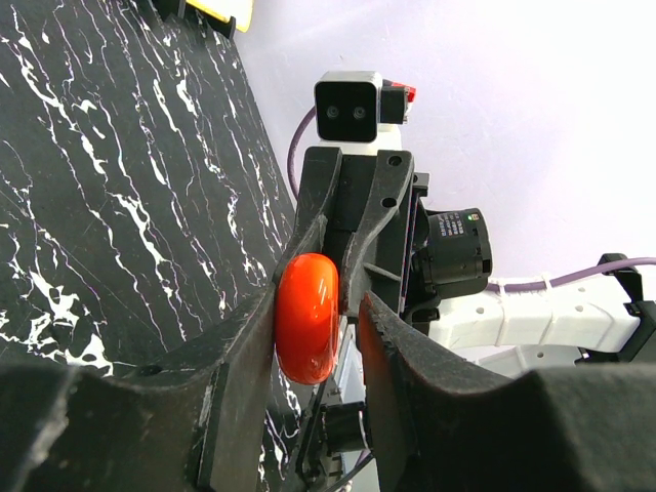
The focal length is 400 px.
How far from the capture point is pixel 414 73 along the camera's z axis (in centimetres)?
64.7

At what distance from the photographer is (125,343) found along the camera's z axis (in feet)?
0.895

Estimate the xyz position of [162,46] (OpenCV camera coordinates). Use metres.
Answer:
(-0.169, -0.216, 0.425)

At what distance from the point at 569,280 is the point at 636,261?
6.9 centimetres

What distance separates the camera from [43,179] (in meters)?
0.245

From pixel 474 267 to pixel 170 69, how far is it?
1.208ft

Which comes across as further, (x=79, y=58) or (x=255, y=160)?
(x=255, y=160)

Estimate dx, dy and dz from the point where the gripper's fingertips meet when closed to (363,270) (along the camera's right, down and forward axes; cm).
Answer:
(2.2, -0.9, 4.0)

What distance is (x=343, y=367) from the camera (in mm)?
731

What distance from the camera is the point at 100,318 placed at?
0.848 ft

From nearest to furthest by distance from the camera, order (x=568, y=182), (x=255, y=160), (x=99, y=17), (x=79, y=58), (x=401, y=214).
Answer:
(x=401, y=214)
(x=79, y=58)
(x=99, y=17)
(x=255, y=160)
(x=568, y=182)

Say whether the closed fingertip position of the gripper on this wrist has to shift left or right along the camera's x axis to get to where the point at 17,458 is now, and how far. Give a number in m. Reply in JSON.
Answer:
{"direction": "left", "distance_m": 0.021}

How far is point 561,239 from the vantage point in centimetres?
68.1

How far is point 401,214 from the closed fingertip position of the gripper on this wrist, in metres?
0.100

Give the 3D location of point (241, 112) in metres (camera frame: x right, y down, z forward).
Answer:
(-0.117, -0.202, 0.592)

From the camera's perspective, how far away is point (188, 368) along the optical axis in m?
0.076

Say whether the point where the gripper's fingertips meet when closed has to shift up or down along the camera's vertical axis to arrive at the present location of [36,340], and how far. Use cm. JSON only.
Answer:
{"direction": "down", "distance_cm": 3.1}

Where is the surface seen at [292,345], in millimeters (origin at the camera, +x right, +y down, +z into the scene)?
(-10, 33, 138)

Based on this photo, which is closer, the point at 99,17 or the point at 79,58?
the point at 79,58

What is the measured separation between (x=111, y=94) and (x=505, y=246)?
63.5 cm

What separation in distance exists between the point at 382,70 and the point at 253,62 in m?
0.217

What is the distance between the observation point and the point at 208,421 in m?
0.063

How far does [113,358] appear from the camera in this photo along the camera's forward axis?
0.259m

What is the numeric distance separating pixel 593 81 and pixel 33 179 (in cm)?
71.6

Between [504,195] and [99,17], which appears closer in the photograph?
[99,17]

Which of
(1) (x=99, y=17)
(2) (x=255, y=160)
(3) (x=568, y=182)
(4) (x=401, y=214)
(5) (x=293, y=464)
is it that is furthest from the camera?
(3) (x=568, y=182)

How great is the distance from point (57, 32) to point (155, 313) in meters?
0.217
